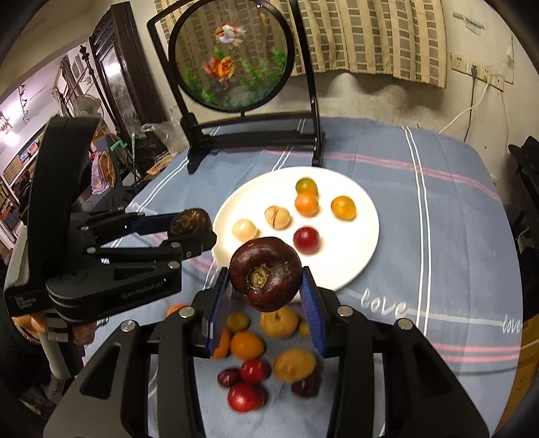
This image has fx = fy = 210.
To get to the spot where the red apple at pixel (306, 238) is, the plate at pixel (349, 244) should go, by the camera's axes, 7 cm left, 1 cm up and 1 cm back.
Carrying the small orange at pixel (246, 345) to the plate at pixel (349, 244) means a horizontal move to the right in the frame.
Vertical direction in the photo, the plate at pixel (349, 244) to the small orange at pixel (246, 345): down.
